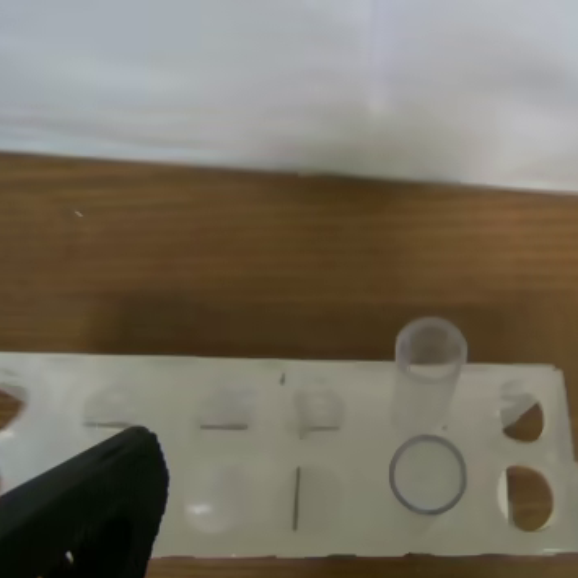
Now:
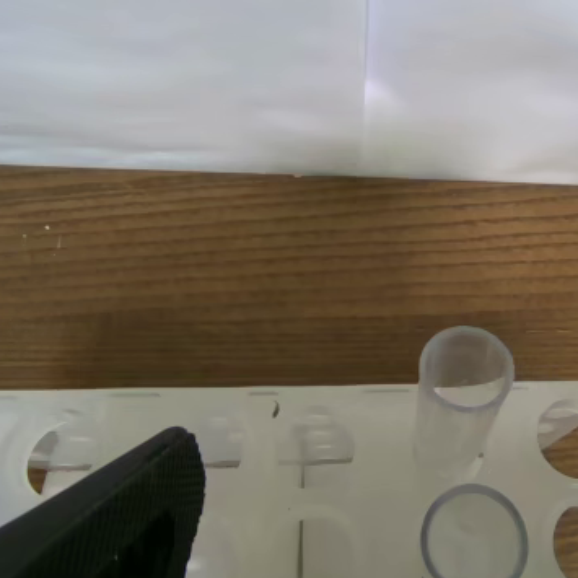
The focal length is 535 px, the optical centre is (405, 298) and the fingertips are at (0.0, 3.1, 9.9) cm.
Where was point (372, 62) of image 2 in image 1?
[376, 79]
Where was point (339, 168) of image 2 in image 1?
[342, 169]
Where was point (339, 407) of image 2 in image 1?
[335, 378]
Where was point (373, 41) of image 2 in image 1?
[378, 62]
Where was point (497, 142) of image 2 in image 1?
[486, 152]
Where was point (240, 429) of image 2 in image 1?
[251, 394]
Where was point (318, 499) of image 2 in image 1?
[313, 451]
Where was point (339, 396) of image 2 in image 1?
[335, 369]
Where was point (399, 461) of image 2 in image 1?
[382, 425]
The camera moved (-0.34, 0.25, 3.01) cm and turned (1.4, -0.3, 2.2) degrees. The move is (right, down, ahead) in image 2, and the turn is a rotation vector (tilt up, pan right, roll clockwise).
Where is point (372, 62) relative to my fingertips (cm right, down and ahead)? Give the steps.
Same point in image 1: (376, 79)
Lens distortion: small
With the camera's turn undone = (376, 79) rotated by (-1.4, 0.3, -2.2) degrees = (371, 95)
Disparity in y = 95 − 62 = 33 px
Pixels from centre = 95 − 298 = -203 px
Depth = (focal length × move down − pixels from centre × move ahead) / disparity = (535 × 0.25 − (-203) × 3.01) / 33 = (133.75 − (-611.03)) / 33 = 744.78 / 33 = 22.6 cm
Right of the camera = (x − centre x) × depth / focal length = (372 − 405) × 22.6 / 535 = -1.4 cm
Down from the camera = (y − centre y) × depth / focal length = (62 − 298) × 22.6 / 535 = -10.0 cm
Offset = (right, down, depth) − fingertips = (-1.4, -10.0, 22.6) − (0.0, 3.1, 9.9) = (-1.4, -13.1, 12.7) cm
Between the fingers? no
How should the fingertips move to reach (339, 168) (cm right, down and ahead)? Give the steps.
Same point in image 1: (342, 169)
Lens distortion: small
With the camera's turn undone = (342, 169) rotated by (-1.4, 0.3, -2.2) degrees = (341, 185)
Disparity in y = 185 − 168 = 17 px
Pixels from centre = 185 − 298 = -113 px
Depth = (focal length × move down − pixels from centre × move ahead) / disparity = (535 × 0.25 − (-113) × 3.01) / 17 = (133.75 − (-340.13)) / 17 = 473.88 / 17 = 27.9 cm
Right of the camera = (x − centre x) × depth / focal length = (339 − 405) × 27.9 / 535 = -3.4 cm
Down from the camera = (y − centre y) × depth / focal length = (168 − 298) × 27.9 / 535 = -6.8 cm
Offset = (right, down, depth) − fingertips = (-3.4, -6.8, 27.9) − (0.0, 3.1, 9.9) = (-3.4, -9.9, 18.0) cm
Between the fingers? no
